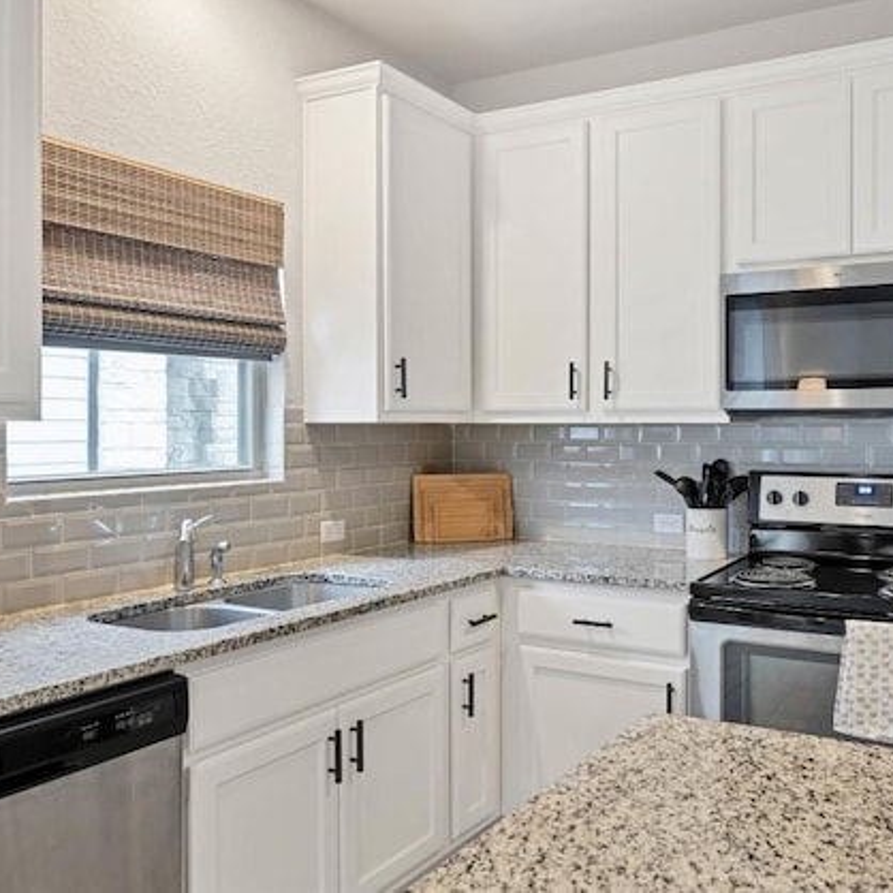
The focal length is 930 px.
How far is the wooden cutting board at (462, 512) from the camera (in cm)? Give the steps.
Opposite edges: (410, 506), (514, 506)
Actual span ≈ 38.5 cm
Span in pixels = 514 − 410 = 104 px
Distance from the camera = focal length × actual span / span in pixels = 930 × 38.5 / 104 = 344.3 cm
